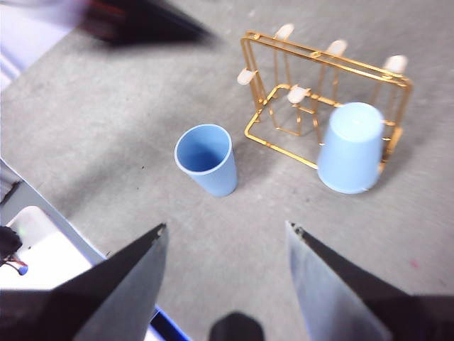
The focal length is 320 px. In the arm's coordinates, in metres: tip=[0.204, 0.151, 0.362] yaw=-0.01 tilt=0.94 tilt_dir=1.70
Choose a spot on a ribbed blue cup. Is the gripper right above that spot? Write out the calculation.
Ribbed blue cup: pixel (203, 152)
Where the gripper would land: (280, 332)
Offset right in the picture ≈ -0.100 m
Offset up in the picture ≈ 0.251 m
Picture right, in the arm's axes = (cos(yaw), sin(yaw)) = (cos(-0.01), sin(-0.01)) = (1.000, -0.010)
Picture up, in the arm's axes = (-sin(yaw), cos(yaw)) = (0.010, 1.000)
Move = offset right * picture right + offset up * picture up = -0.100 * (1.000, -0.010) + 0.251 * (0.010, 1.000) = (-0.097, 0.252) m
Target = tip + move = (0.204, 0.151) + (-0.097, 0.252) = (0.107, 0.403) m
Length of the move = sqrt((-0.097)^2 + 0.252^2) = 0.270 m
Lined up (within 0.02 m)? 0.270 >= 0.02, so no
